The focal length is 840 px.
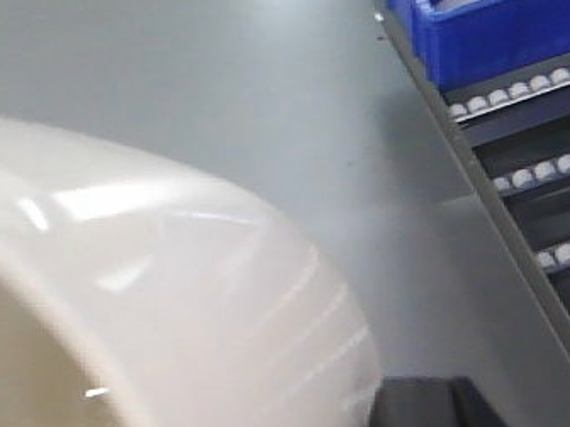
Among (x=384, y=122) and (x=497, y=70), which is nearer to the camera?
(x=497, y=70)

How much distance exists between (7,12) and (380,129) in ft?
2.935

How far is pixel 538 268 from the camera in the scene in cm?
114.7

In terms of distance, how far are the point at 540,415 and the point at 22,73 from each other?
1219mm

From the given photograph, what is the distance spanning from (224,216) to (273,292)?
0.014 metres

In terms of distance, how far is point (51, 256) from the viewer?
0.280 ft

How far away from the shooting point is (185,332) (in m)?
0.091

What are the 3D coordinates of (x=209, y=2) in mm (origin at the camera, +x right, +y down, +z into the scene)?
(-168, -475, 1898)

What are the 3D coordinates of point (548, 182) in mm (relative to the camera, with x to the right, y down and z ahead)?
(407, -49, 1276)

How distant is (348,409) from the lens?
4.29 inches

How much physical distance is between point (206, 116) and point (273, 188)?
23.7 cm

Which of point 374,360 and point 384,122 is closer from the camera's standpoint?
point 374,360

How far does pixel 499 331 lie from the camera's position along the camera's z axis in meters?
1.313

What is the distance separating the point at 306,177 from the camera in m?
1.549

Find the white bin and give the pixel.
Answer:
(48,344)

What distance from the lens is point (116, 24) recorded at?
6.108ft

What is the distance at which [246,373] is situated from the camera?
0.311ft

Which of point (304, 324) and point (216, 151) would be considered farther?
point (216, 151)
